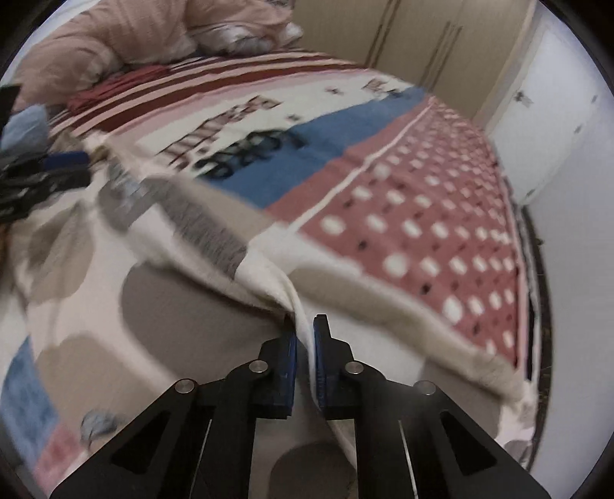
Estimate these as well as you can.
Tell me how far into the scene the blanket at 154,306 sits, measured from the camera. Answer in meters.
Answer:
0.115 meters, roughly.
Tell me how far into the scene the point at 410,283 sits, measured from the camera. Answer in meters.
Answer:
0.165 meters, roughly.
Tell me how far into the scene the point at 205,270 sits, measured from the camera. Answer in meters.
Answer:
0.125 meters, roughly.
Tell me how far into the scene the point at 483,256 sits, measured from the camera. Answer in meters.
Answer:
0.213 meters, roughly.
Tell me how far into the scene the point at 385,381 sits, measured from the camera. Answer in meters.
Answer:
0.069 meters, roughly.
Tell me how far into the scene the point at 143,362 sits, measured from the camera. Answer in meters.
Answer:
0.094 meters, roughly.
